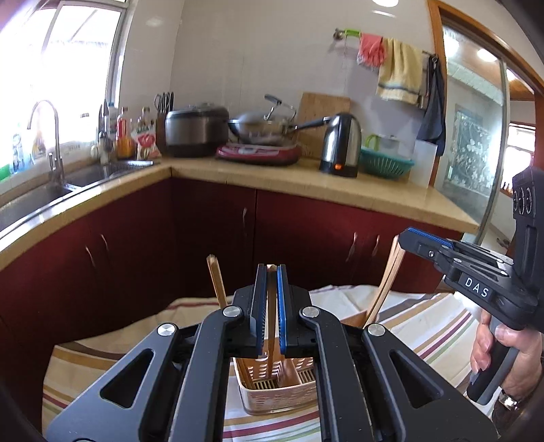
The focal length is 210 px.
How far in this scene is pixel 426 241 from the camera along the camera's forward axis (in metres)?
0.137

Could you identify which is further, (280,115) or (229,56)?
(229,56)

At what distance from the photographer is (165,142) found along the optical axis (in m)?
0.875

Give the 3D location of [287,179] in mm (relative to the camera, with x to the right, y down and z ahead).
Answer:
(45, -116, 604)

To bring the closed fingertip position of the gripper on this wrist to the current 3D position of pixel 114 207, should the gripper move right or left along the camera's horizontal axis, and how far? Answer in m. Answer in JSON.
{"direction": "left", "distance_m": 0.459}

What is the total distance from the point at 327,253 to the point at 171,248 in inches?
24.11

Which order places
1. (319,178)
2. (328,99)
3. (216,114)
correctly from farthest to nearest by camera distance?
1. (328,99)
2. (216,114)
3. (319,178)

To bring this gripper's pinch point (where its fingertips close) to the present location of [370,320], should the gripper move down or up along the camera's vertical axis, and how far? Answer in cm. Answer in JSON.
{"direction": "down", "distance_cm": 9.5}

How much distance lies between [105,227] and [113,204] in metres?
0.071

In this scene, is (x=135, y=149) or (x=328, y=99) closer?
(x=135, y=149)

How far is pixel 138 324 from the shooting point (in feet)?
1.136

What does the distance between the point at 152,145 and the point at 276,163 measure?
0.602 m

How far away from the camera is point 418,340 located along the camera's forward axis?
308 mm

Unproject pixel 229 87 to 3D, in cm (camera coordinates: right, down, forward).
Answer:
(-25.9, -79.1, 106.4)

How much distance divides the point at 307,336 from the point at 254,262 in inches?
27.71

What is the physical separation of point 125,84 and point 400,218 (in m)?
1.494

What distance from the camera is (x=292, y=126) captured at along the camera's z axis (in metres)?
0.737

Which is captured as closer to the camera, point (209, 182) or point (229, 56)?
point (209, 182)

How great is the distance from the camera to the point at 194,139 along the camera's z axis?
0.785 metres

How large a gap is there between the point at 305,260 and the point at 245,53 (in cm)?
117.8

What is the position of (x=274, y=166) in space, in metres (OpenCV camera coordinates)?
(0.007, -0.194, 0.748)

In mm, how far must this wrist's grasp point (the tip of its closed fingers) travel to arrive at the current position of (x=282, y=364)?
178

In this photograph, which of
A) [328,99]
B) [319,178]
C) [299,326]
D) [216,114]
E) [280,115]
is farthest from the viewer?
[328,99]

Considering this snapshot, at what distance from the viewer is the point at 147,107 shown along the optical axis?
2.725 feet

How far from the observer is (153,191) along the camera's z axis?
2.100 ft

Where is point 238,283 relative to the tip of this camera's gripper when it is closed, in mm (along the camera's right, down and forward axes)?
(-140, 227, 695)

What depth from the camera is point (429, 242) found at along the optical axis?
136 mm
